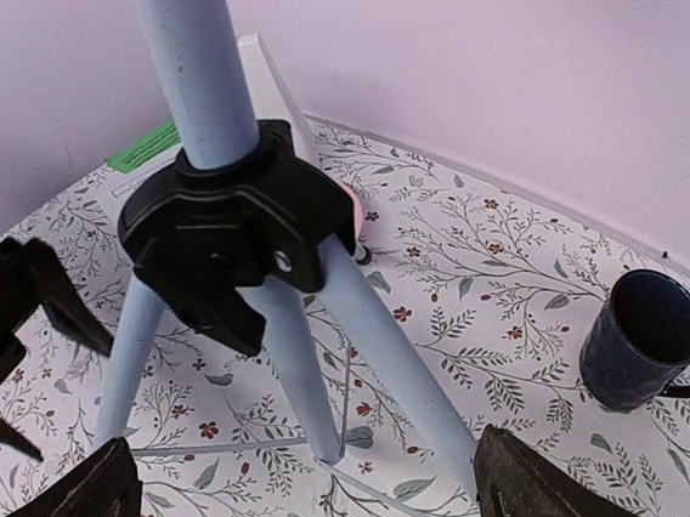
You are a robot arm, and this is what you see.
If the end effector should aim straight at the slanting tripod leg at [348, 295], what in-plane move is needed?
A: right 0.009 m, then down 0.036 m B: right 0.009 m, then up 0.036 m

B

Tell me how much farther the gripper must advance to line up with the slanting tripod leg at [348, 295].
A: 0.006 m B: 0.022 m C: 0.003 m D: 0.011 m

B

